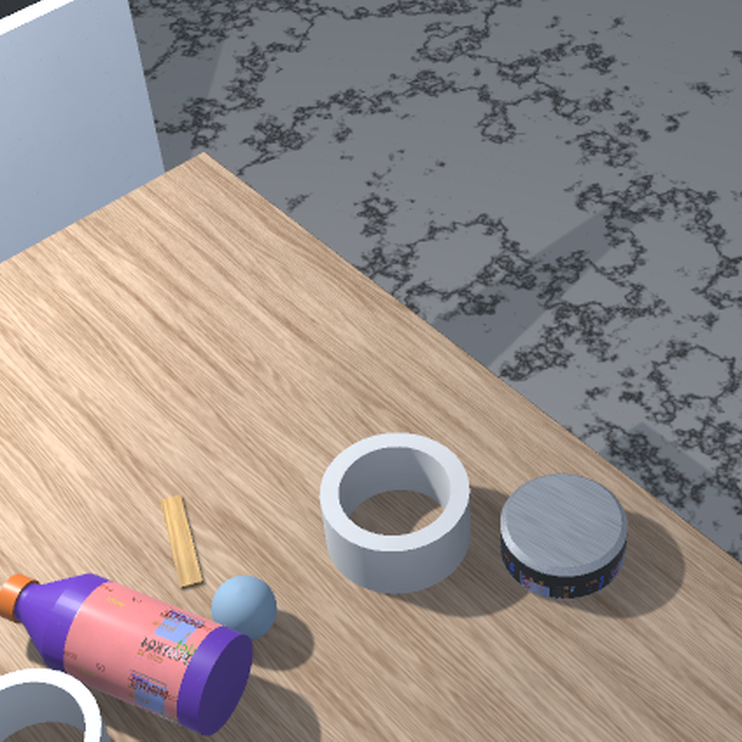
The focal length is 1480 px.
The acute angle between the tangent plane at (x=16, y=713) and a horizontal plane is 90 deg.
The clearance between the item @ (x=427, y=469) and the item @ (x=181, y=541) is 9 cm.
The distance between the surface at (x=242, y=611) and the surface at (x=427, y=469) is 17 cm.
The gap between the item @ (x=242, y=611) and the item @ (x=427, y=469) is 5 cm.
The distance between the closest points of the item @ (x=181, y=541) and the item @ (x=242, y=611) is 3 cm.
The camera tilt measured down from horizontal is 47 deg.
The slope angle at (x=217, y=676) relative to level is 89 deg.
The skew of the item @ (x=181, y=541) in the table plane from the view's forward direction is 12 deg.
